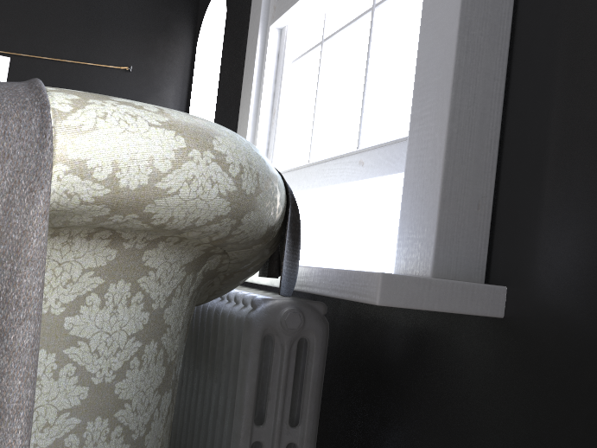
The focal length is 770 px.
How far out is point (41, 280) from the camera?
98 cm

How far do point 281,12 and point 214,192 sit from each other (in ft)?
6.79

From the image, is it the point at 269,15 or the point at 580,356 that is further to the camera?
the point at 269,15

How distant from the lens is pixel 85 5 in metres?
5.21

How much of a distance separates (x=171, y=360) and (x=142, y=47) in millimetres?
4188

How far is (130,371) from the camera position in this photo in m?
1.33

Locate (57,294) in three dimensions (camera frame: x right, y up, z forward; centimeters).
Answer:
(-38, -11, 121)

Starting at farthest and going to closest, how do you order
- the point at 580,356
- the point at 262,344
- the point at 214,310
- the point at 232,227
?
the point at 214,310
the point at 262,344
the point at 580,356
the point at 232,227

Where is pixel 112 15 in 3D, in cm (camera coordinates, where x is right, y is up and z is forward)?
(-127, 143, 527)

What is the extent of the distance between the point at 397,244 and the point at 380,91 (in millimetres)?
647

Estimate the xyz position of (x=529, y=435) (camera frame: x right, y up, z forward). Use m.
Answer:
(0.45, -0.41, 1.50)

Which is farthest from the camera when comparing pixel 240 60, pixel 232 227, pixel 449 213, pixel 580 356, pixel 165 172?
pixel 240 60

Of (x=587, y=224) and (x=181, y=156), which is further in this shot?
(x=587, y=224)

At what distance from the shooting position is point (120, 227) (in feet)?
3.80

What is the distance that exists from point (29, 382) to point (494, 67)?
121cm

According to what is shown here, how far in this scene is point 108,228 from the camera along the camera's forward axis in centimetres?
120

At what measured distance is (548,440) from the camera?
1444 millimetres

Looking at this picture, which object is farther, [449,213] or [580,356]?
[449,213]

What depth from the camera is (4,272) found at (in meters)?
0.96

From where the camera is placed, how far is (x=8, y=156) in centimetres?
98

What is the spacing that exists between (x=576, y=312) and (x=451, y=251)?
33 centimetres

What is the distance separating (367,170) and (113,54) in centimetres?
351

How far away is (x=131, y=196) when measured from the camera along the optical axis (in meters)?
1.09
